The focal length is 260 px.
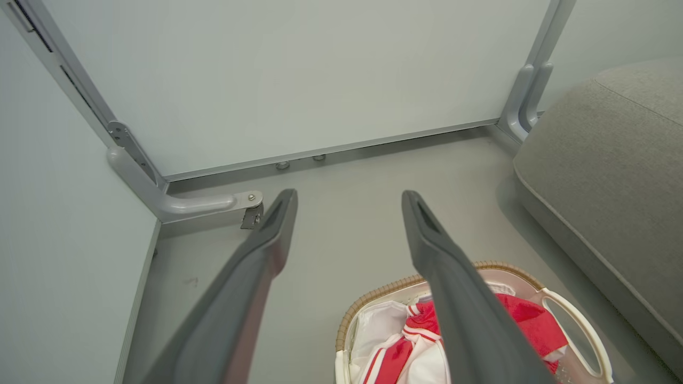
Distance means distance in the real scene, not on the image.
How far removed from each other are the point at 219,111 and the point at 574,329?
0.673 meters

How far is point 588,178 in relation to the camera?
0.401 meters

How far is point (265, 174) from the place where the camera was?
28.41 inches

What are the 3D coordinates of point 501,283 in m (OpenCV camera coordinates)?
(0.236, 0.148, 0.378)

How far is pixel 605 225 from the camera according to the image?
1.278 ft

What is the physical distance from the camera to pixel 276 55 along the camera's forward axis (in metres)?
0.485

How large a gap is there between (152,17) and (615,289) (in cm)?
86.6

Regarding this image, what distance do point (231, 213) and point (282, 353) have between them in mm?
331

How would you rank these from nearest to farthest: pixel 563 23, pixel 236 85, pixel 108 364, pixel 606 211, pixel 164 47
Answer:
pixel 108 364 < pixel 606 211 < pixel 164 47 < pixel 236 85 < pixel 563 23

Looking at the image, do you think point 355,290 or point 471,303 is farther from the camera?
point 355,290

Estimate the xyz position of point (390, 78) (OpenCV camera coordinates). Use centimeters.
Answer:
(10.9, -23.5, 58.0)

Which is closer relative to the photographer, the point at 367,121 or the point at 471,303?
the point at 471,303

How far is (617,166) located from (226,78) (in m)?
0.659

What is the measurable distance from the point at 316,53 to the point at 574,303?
0.680 meters

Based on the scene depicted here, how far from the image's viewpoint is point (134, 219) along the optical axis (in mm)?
439

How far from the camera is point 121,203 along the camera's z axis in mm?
414

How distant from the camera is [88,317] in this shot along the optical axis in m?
0.309

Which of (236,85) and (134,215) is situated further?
(236,85)

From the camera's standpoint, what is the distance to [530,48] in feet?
2.030

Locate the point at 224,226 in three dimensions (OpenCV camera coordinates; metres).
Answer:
(-0.273, 0.100, 0.599)

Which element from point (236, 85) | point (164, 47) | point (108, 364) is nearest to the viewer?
point (108, 364)

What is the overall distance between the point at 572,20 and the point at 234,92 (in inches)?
31.58

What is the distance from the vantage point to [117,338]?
34.7 centimetres
